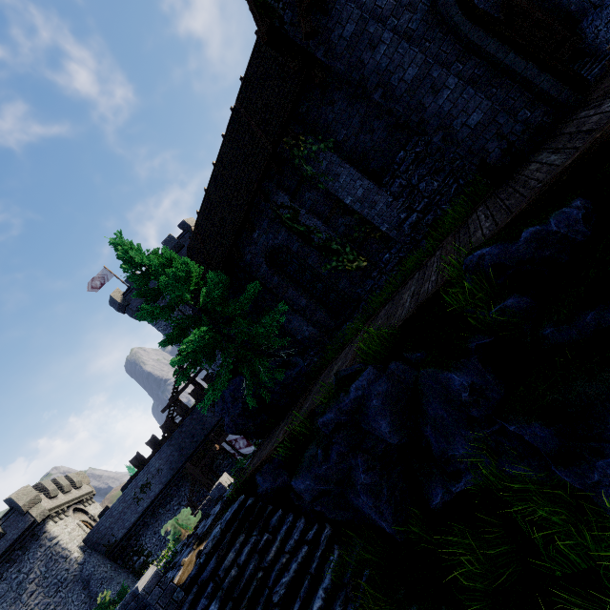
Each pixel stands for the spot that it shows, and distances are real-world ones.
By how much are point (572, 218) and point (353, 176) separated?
771 cm

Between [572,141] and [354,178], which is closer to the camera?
[572,141]

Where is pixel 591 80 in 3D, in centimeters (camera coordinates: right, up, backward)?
(496, 388, -528)

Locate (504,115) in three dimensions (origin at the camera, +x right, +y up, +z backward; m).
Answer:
(3.61, 3.42, -5.52)

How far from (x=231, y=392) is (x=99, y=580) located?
27.6 meters

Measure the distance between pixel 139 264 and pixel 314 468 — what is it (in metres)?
10.2

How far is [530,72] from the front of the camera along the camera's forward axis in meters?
5.01

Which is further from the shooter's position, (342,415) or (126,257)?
(126,257)

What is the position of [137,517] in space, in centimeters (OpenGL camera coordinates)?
(-1526, -1935, -2783)

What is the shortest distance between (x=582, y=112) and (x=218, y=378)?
1049 centimetres

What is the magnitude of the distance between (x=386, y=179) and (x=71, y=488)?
41195 mm

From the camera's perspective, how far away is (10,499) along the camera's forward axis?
25188mm

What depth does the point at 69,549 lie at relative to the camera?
2552 centimetres

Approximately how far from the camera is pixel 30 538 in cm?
2522

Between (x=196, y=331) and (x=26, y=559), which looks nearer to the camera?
(x=196, y=331)

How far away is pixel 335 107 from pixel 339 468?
9.69 m

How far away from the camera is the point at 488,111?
558 centimetres

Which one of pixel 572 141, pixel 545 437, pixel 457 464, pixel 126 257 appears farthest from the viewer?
pixel 126 257

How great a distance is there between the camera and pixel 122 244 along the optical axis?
11.6m

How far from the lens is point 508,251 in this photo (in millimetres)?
3256

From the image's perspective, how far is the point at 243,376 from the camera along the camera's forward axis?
11.3m

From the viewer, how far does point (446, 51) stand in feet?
18.1

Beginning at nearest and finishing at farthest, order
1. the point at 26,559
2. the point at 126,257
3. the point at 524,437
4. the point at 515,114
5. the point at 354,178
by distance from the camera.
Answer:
the point at 524,437 < the point at 515,114 < the point at 354,178 < the point at 126,257 < the point at 26,559
